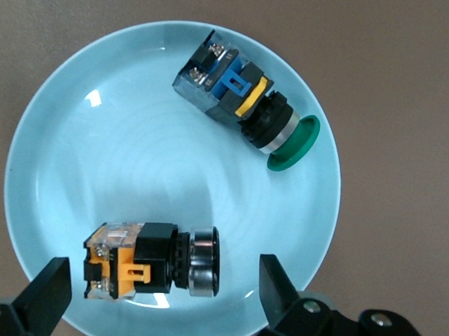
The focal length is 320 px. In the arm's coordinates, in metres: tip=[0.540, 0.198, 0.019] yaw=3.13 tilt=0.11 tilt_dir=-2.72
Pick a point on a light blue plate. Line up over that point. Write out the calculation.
Light blue plate: at (126, 146)
Where the gripper would land: (166, 262)
Offset right in the picture ≈ -0.022 m
Offset up in the picture ≈ 0.059 m
Picture right, in the arm's axes = (cos(yaw), sin(yaw)) = (cos(3.13), sin(3.13)) = (-1.000, 0.012)
Picture up, in the arm's axes = (-sin(yaw), cos(yaw)) = (-0.012, -1.000)
Move = offset right * picture right + offset up * picture up = -0.022 * (-1.000, 0.012) + 0.059 * (-0.012, -1.000) = (0.021, -0.059) m
New position = tip + move = (0.540, 0.198) + (0.021, -0.059) = (0.561, 0.139) m
Length of the move = sqrt(0.021^2 + (-0.059)^2) = 0.063 m
Lined up already (within 0.02 m)? 0.063 >= 0.02, so no
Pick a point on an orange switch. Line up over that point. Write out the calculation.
Orange switch: at (143, 262)
Where the gripper would land: (166, 262)
Offset right in the picture ≈ -0.011 m
Offset up in the picture ≈ 0.004 m
Picture right, in the arm's axes = (cos(yaw), sin(yaw)) = (cos(3.13), sin(3.13)) = (-1.000, 0.012)
Picture up, in the arm's axes = (-sin(yaw), cos(yaw)) = (-0.012, -1.000)
Move = offset right * picture right + offset up * picture up = -0.011 * (-1.000, 0.012) + 0.004 * (-0.012, -1.000) = (0.011, -0.004) m
New position = tip + move = (0.540, 0.198) + (0.011, -0.004) = (0.551, 0.194) m
Length of the move = sqrt(0.011^2 + (-0.004)^2) = 0.012 m
Lined up already (within 0.02 m)? 0.012 < 0.02, so yes
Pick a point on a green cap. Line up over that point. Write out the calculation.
Green cap: at (296, 144)
Where the gripper would land: (166, 262)
Offset right in the picture ≈ 0.071 m
Offset up in the picture ≈ 0.059 m
Picture right, in the arm's axes = (cos(yaw), sin(yaw)) = (cos(3.13), sin(3.13)) = (-1.000, 0.012)
Picture up, in the arm's axes = (-sin(yaw), cos(yaw)) = (-0.012, -1.000)
Move = offset right * picture right + offset up * picture up = 0.071 * (-1.000, 0.012) + 0.059 * (-0.012, -1.000) = (-0.072, -0.058) m
New position = tip + move = (0.540, 0.198) + (-0.072, -0.058) = (0.468, 0.140) m
Length of the move = sqrt((-0.072)^2 + (-0.058)^2) = 0.092 m
Lined up already (within 0.02 m)? 0.092 >= 0.02, so no
